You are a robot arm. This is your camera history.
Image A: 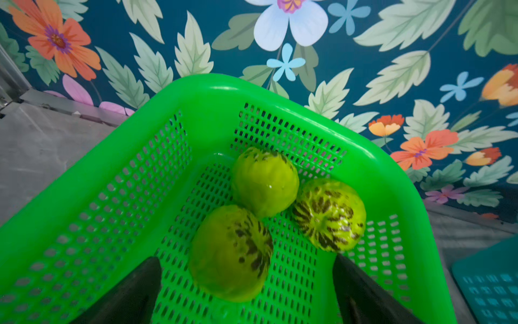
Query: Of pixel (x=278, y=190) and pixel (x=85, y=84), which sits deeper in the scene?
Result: Pixel (x=85, y=84)
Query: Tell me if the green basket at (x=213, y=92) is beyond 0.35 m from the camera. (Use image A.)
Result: No
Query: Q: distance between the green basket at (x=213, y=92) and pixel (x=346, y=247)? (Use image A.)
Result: 0.198 m
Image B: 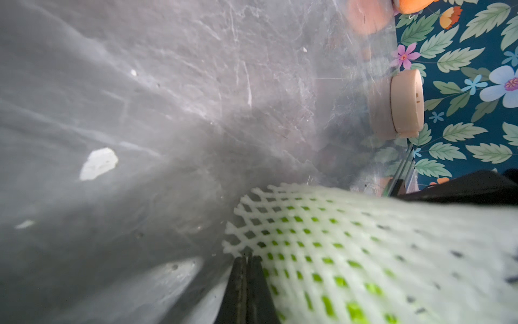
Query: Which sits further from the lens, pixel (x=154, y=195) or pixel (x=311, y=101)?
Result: Pixel (x=311, y=101)
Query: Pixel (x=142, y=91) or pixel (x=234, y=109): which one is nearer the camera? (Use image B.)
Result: Pixel (x=142, y=91)
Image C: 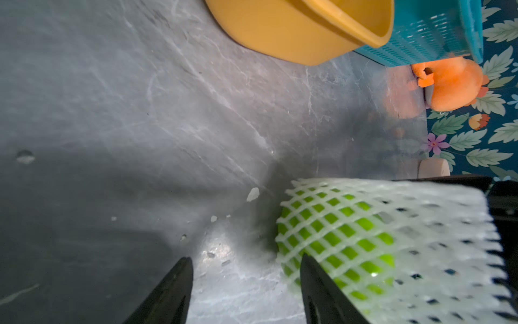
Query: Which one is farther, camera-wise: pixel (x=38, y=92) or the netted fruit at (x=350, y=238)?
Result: The netted fruit at (x=350, y=238)
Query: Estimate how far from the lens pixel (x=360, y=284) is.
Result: 0.101 m
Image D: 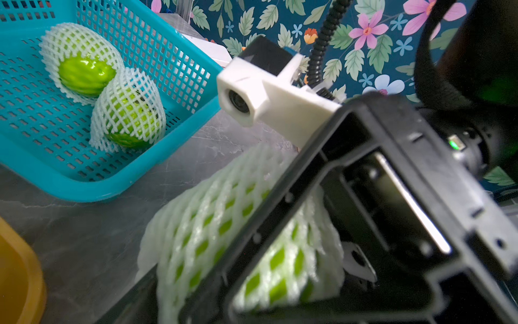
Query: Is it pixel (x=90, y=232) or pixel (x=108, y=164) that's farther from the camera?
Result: Pixel (x=108, y=164)
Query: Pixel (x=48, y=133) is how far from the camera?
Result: 0.219 m
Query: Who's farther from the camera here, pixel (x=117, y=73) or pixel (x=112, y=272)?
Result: Pixel (x=117, y=73)
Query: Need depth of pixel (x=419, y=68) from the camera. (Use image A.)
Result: 0.187 m
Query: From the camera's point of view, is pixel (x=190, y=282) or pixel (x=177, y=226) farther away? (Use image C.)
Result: Pixel (x=177, y=226)
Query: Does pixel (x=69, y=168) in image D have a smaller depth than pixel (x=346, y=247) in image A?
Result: No
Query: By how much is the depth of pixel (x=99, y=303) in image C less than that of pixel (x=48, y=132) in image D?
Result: 0.134 m
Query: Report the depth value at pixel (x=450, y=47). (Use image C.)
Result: 0.239 m
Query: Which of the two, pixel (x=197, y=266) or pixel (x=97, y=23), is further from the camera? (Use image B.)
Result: Pixel (x=197, y=266)
